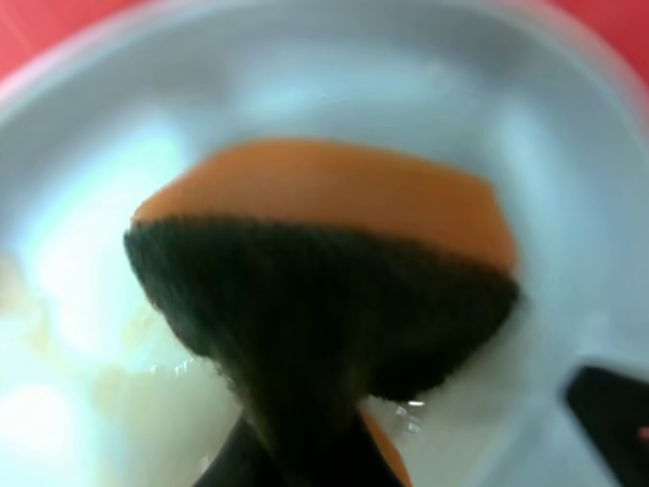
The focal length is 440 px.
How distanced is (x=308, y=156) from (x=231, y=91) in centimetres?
1.9

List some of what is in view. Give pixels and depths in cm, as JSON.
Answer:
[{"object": "wet plate", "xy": [73, 203], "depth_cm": 8.1}]

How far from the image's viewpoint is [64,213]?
0.265 ft

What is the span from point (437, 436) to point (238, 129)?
0.102m

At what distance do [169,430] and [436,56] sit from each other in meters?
0.096

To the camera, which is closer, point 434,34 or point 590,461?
point 434,34

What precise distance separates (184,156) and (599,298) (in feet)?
0.374

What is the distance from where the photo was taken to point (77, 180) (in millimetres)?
79

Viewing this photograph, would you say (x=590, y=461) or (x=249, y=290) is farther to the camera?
(x=590, y=461)

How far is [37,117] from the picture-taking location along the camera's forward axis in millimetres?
72

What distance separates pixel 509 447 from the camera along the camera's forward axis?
13.4 cm

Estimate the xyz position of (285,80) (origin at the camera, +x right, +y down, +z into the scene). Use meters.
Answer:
(-0.007, -0.030, 0.080)

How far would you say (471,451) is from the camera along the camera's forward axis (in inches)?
5.21

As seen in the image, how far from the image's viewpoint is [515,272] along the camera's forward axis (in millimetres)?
114

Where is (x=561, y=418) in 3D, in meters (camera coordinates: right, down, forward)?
(0.075, 0.055, 0.140)

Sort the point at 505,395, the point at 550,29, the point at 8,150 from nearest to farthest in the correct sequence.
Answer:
1. the point at 8,150
2. the point at 550,29
3. the point at 505,395

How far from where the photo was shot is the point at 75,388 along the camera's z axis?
0.089 metres

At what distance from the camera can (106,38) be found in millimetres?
72
